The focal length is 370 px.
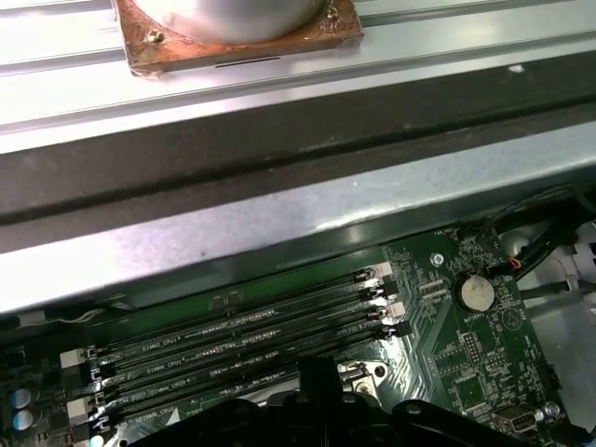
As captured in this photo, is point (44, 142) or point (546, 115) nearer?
point (546, 115)

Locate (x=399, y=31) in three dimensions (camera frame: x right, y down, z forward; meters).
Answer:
(0.077, -0.145, 0.271)

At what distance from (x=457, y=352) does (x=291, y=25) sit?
22.6 cm

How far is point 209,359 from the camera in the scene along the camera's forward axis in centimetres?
17.9

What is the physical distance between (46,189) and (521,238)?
0.262 meters

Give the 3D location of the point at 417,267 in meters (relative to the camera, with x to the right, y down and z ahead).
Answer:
(0.068, 0.023, 0.207)

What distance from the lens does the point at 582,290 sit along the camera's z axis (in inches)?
9.18

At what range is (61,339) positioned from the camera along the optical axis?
0.566 ft

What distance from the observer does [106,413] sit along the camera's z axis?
16.2 centimetres

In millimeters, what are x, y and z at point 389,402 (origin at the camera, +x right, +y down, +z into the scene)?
(48, 89, 187)

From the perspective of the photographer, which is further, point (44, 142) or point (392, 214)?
point (44, 142)

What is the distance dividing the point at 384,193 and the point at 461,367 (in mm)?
185

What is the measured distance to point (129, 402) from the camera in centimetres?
16.9

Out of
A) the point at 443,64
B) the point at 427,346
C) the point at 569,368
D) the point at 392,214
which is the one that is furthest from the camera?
the point at 443,64

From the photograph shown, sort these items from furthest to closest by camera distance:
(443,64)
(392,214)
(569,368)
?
(443,64), (569,368), (392,214)

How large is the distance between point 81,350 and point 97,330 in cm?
1.7

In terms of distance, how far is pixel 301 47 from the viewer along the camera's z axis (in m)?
0.251

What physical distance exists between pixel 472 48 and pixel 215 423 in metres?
0.302

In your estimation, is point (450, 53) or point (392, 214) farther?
point (450, 53)

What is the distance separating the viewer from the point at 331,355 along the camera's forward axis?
0.615 ft

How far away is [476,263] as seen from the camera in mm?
214

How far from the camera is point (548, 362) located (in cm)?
21.9

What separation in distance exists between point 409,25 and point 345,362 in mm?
243
